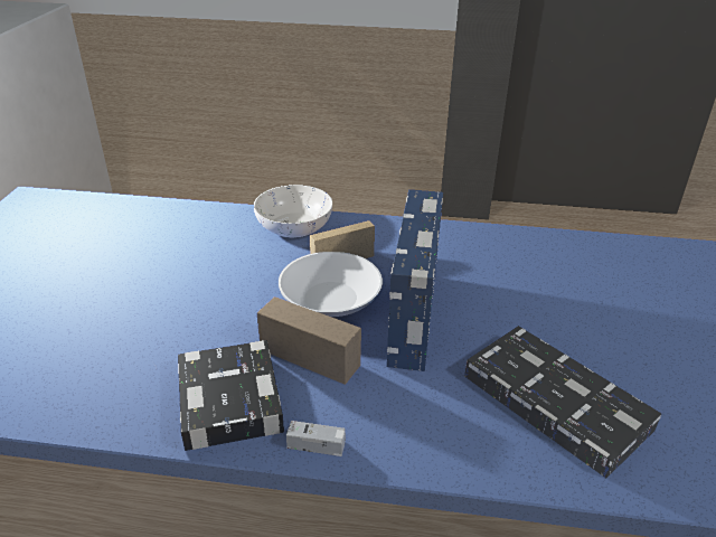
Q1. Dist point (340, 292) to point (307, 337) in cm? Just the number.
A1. 16.3

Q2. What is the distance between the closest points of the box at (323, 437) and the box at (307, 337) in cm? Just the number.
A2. 8.4

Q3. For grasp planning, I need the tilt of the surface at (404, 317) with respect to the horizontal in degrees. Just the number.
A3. 90

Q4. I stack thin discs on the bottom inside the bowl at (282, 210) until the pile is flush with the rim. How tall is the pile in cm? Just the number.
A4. 4.0

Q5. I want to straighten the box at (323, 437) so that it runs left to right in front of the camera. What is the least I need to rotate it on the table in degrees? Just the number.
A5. 10

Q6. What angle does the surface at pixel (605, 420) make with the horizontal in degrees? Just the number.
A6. 0

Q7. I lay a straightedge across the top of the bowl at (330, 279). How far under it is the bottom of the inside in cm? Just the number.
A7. 3.0

